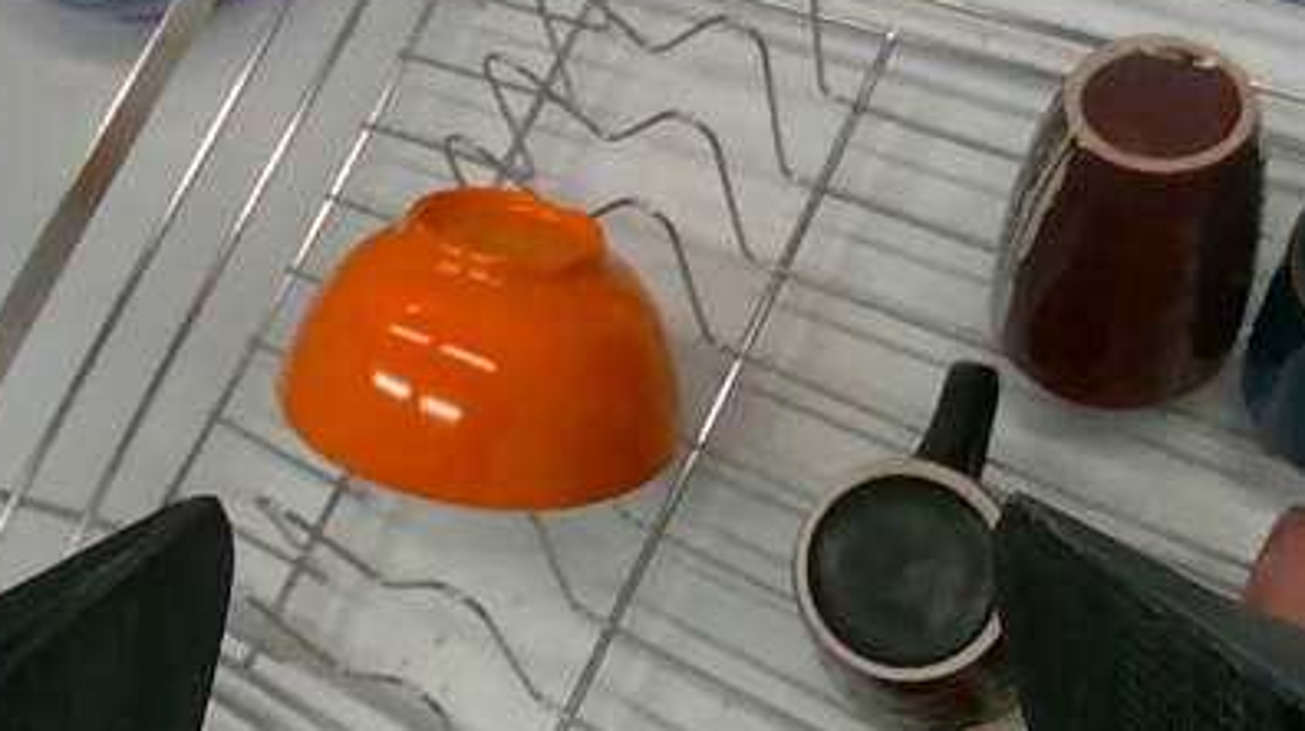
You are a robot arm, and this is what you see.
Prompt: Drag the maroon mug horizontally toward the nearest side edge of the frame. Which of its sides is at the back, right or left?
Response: Left

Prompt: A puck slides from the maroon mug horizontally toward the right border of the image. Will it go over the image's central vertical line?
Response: No

